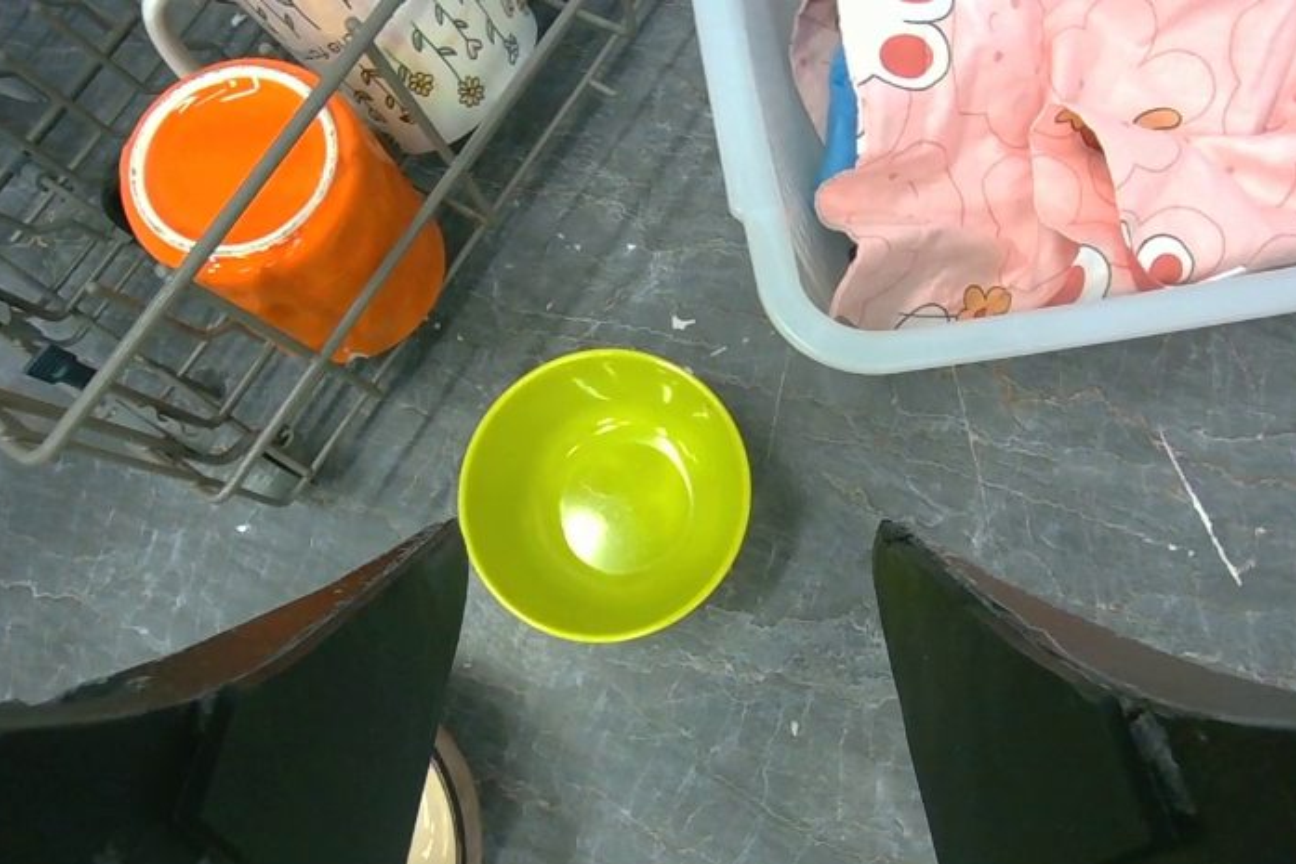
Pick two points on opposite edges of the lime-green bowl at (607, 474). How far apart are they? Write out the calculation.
Real size ≈ 11.3 cm
Edge pixels: (500, 600), (709, 391)
Size in pixels = √((709 − 500)² + (600 − 391)²) = 296 px
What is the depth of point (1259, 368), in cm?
33.6
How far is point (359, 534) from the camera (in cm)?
37.0
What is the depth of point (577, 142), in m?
0.401
